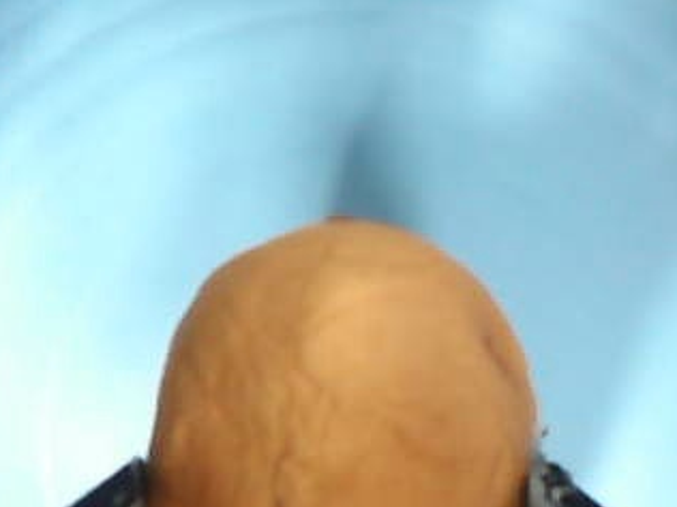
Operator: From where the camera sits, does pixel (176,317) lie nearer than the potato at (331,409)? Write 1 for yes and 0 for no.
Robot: 0
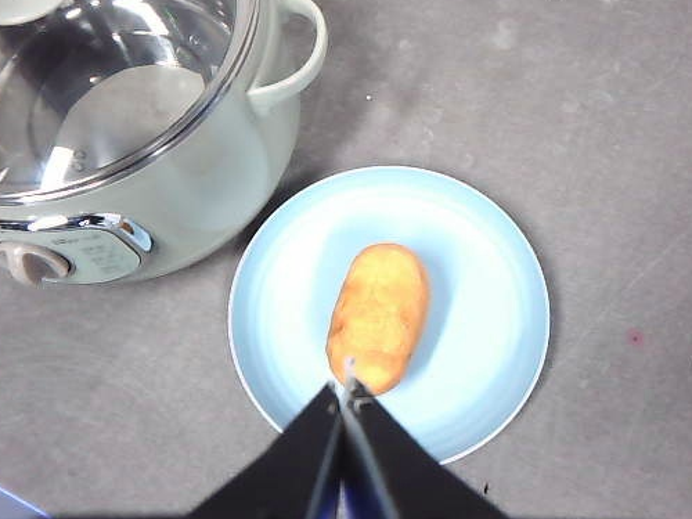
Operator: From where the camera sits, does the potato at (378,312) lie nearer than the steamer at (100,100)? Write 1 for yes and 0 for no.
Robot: 1
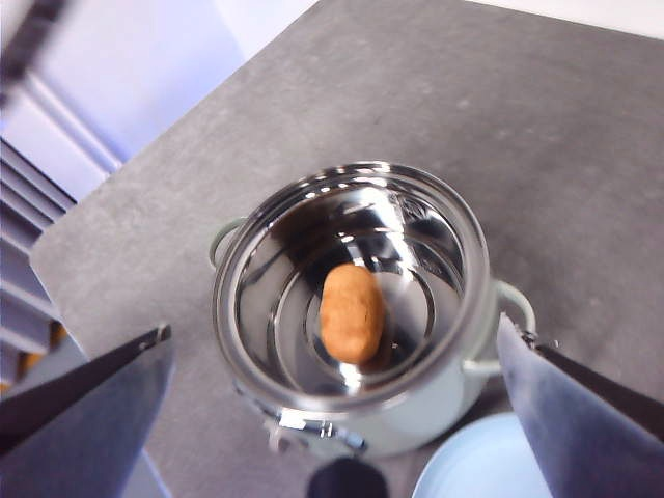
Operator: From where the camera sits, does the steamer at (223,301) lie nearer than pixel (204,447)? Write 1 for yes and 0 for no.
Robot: 1
